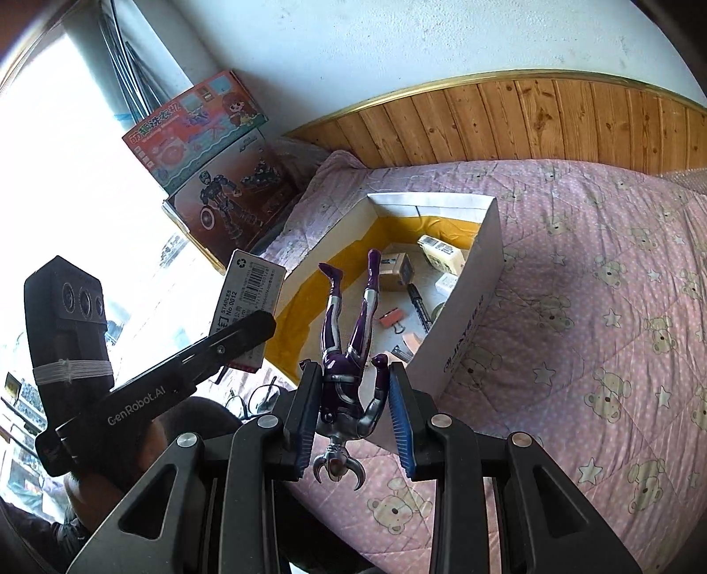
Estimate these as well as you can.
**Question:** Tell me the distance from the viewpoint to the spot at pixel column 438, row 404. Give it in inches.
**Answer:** 11.1 inches.

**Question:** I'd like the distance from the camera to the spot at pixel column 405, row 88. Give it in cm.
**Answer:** Around 52.9 centimeters.

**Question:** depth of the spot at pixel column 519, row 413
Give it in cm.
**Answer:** Looks like 22.9 centimeters.

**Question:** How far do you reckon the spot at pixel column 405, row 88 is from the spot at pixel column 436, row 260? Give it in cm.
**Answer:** It's about 49.9 centimeters.

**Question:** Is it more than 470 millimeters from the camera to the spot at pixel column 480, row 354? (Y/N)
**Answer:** N

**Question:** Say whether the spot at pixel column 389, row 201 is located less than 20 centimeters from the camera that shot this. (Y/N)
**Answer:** N

